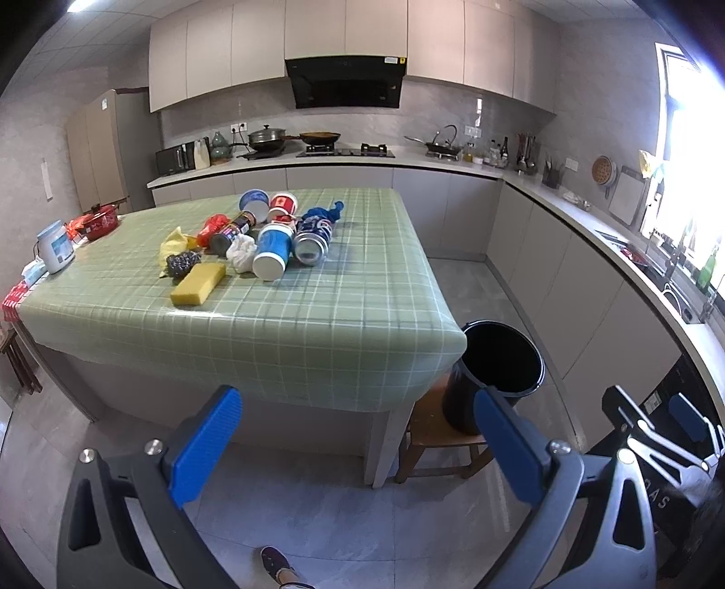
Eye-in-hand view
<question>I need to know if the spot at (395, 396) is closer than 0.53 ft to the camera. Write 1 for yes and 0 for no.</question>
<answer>0</answer>
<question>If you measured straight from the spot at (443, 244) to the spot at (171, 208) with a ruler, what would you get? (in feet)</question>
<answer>6.2 ft</answer>
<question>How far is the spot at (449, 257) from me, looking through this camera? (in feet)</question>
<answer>7.1 ft</answer>
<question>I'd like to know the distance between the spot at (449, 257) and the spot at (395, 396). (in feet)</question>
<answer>6.5 ft</answer>
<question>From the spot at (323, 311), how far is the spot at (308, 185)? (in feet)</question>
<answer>5.6 ft</answer>
